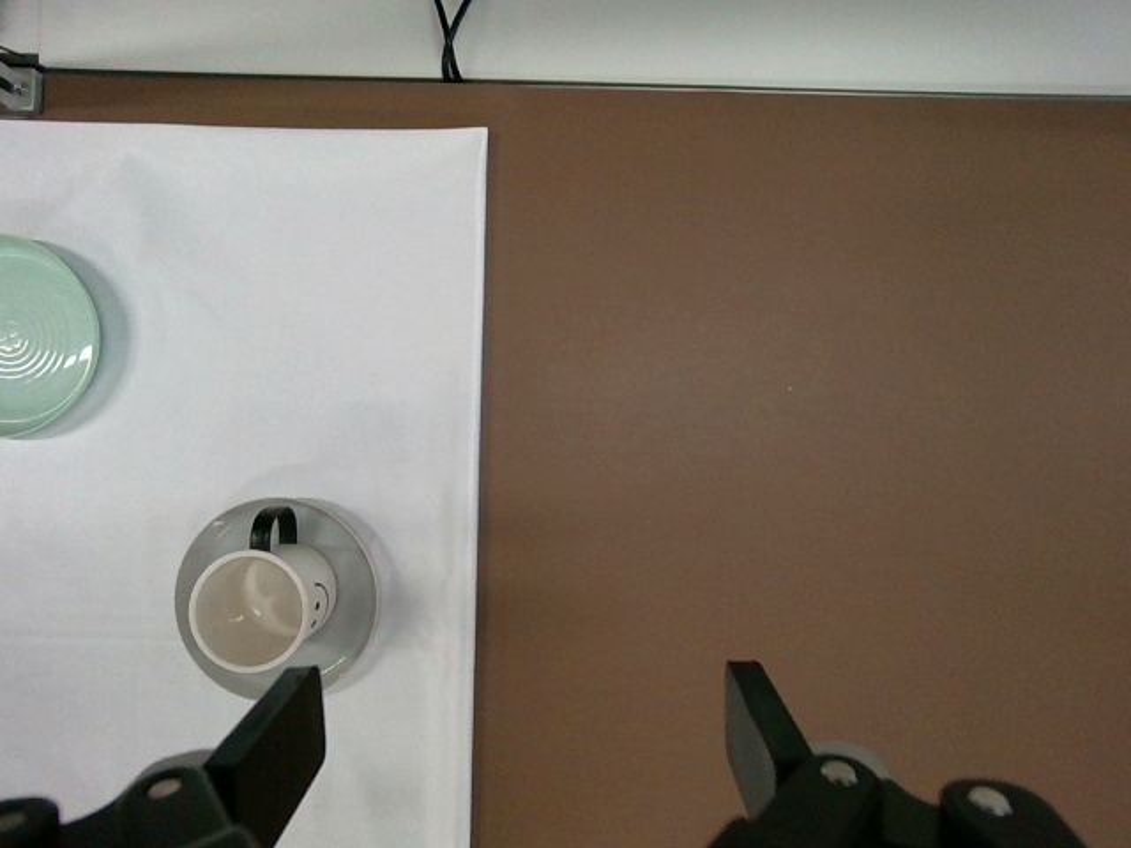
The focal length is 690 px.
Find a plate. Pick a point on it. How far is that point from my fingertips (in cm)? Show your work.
Where the fingertips would meet: at (524, 675), depth ≈ 16.4 cm
Plate: at (48, 318), depth ≈ 62.1 cm
Forward = object depth − fingertip depth = 62.1 − 16.4 = 45.7 cm
Right of the fingertips ≈ -46.8 cm
Down from the fingertips ≈ -15.9 cm
Distance = √(forward² + right² + down²) = √(45.7² + (-46.8)² + (-15.9)²) = 67.3 cm
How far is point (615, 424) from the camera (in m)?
0.624
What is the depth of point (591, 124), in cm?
63.2
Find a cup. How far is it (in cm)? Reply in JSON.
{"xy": [260, 599], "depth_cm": 60.2}
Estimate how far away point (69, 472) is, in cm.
63.1
